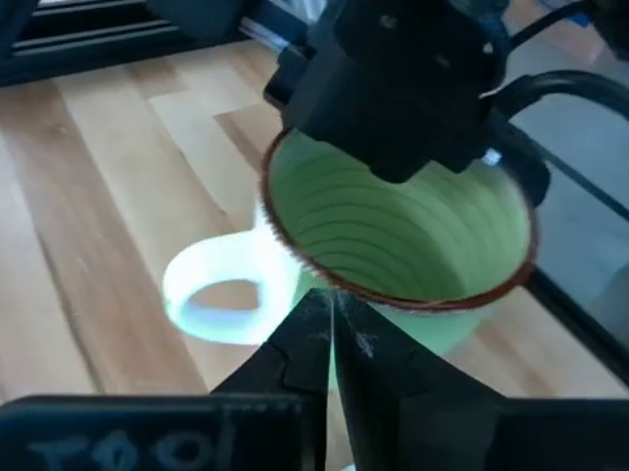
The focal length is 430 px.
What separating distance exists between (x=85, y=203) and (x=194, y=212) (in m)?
0.064

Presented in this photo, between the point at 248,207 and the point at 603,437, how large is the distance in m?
0.235

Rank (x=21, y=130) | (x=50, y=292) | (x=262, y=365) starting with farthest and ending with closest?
(x=21, y=130), (x=50, y=292), (x=262, y=365)

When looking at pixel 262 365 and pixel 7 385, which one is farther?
pixel 7 385

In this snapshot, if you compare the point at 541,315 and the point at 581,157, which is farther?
the point at 581,157

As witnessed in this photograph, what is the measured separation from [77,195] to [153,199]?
0.145 ft

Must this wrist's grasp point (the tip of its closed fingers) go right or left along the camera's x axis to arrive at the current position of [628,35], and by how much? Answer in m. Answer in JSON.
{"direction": "right", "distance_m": 0.116}

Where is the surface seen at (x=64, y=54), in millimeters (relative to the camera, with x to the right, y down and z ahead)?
(-186, -135, 307)

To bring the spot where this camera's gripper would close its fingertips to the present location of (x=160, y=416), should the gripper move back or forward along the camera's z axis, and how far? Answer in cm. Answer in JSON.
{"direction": "back", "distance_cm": 7.5}

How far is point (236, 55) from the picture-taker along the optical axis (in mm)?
368

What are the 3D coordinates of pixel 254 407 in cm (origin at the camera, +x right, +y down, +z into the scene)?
(-0.5, 1.4, 3.4)

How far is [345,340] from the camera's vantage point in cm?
8.9

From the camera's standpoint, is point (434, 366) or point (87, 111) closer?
point (434, 366)

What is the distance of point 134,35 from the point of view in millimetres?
330

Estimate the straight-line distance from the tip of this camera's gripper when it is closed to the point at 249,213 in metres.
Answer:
0.157

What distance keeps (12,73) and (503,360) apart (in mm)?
369

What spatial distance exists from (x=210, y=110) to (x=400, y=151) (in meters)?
0.222

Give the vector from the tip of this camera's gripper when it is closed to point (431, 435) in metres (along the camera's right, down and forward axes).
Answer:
(0.008, 0.003, -0.060)

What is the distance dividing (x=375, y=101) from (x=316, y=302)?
2.32 inches

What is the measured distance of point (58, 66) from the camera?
0.308 m

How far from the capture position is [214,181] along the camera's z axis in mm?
270

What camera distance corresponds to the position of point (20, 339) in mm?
188

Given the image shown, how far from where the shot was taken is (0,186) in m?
0.242

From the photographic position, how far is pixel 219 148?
0.290 m

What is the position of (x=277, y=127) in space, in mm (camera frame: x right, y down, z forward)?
(-28, -79, 312)

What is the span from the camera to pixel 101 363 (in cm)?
18.8

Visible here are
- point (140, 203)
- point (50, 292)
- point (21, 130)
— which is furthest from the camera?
point (21, 130)
